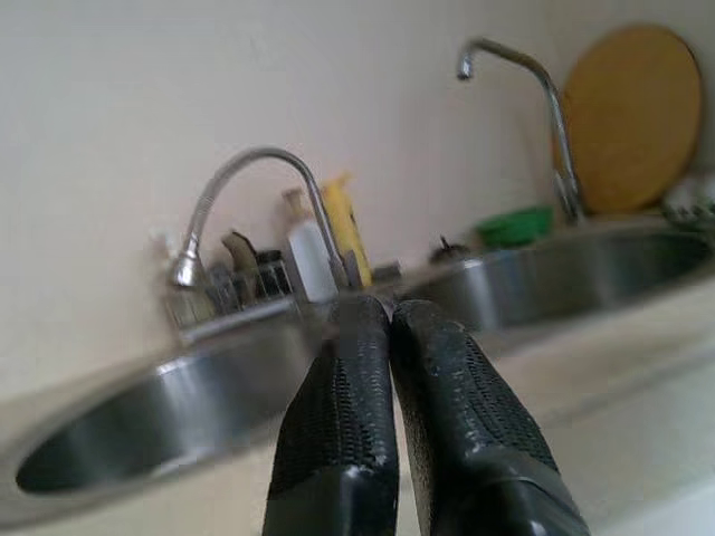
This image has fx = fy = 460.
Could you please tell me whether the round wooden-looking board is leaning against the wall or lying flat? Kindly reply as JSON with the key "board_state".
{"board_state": "leaning against the wall"}

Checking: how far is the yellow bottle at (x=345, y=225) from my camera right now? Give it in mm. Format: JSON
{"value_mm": 761}

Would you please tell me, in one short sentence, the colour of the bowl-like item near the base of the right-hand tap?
The bowl-like item is green.

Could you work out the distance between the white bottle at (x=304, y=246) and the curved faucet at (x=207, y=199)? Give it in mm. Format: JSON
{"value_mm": 206}

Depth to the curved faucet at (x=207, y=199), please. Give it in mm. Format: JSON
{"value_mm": 561}

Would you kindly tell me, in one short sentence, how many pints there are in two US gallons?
There are 16 US pints in two US gallons.

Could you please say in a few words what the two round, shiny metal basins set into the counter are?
Stainless steel sinks

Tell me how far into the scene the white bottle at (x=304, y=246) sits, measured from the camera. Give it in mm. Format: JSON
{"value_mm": 733}

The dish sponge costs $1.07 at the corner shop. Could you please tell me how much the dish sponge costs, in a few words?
$1.07

